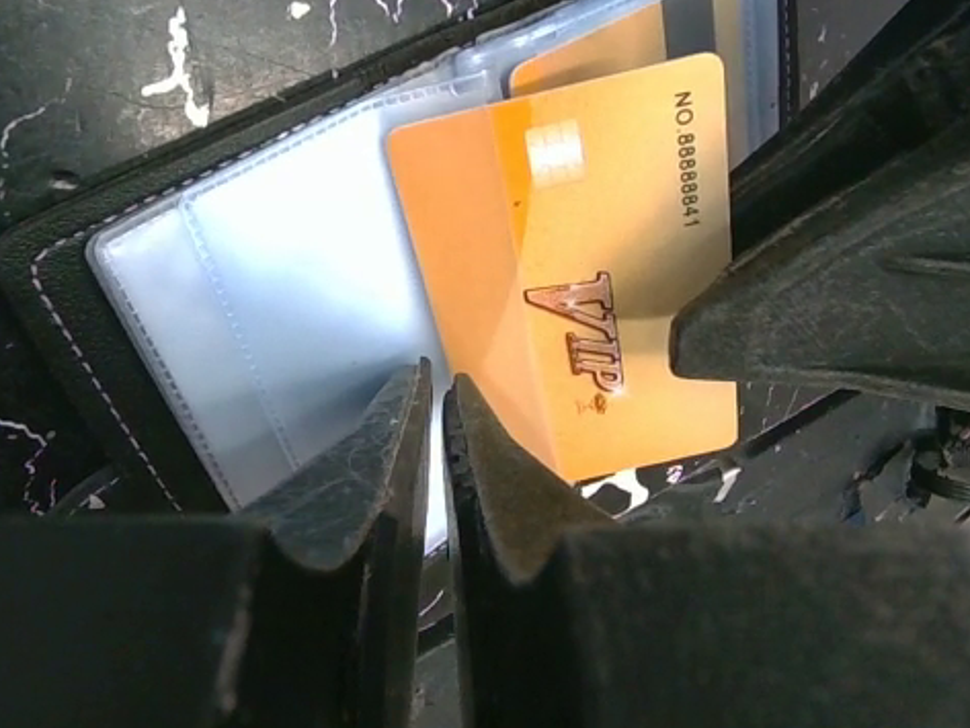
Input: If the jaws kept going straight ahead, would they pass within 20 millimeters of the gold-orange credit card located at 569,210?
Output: nope
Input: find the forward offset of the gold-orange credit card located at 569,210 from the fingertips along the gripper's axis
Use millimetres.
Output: 17 millimeters
